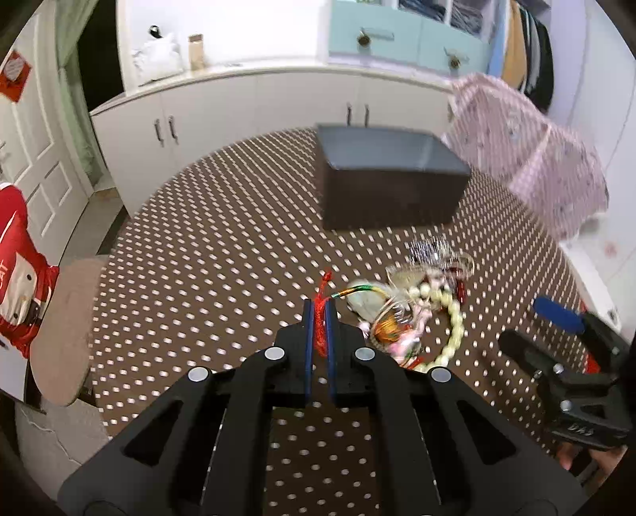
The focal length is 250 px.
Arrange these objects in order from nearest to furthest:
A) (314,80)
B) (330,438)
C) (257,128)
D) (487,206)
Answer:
1. (330,438)
2. (487,206)
3. (314,80)
4. (257,128)

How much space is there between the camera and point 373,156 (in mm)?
190

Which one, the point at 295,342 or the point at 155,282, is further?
the point at 155,282

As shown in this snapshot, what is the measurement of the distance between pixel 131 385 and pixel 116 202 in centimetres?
187.3

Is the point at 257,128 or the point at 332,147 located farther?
the point at 257,128

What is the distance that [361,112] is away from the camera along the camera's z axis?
2.681 ft

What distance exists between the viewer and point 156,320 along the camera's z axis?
15.0 cm

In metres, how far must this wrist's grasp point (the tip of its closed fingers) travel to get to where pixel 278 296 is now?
0.053

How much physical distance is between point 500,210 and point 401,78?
72.4cm

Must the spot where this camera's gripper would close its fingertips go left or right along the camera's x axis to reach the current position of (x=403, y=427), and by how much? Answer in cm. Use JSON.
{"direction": "right", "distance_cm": 2.0}

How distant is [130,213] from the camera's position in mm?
1009

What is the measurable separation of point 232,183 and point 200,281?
0.443ft

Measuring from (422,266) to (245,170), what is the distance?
9.07 inches

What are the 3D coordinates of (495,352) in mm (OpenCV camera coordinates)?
(137, 84, 143)

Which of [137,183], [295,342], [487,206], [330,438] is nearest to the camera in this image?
[295,342]

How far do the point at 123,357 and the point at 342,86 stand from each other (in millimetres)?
919

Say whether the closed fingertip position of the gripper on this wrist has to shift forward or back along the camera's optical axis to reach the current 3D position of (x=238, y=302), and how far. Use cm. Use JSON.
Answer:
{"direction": "forward", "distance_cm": 3.9}

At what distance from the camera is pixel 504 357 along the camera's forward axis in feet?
0.457

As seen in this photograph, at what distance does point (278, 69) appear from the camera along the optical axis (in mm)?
671

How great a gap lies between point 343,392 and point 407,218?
19.1 centimetres

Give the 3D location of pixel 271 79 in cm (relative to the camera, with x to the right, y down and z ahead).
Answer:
(-16.4, -57.1, 69.3)

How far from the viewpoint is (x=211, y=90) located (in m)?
0.683

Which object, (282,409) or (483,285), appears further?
(483,285)

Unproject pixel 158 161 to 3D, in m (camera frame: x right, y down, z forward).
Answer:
(-0.683, -0.358, 0.841)

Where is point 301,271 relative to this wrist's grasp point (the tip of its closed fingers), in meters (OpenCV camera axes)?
(-0.014, -0.015, 0.061)

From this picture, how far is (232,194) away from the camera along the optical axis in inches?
10.03

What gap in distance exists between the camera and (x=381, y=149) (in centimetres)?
20.3
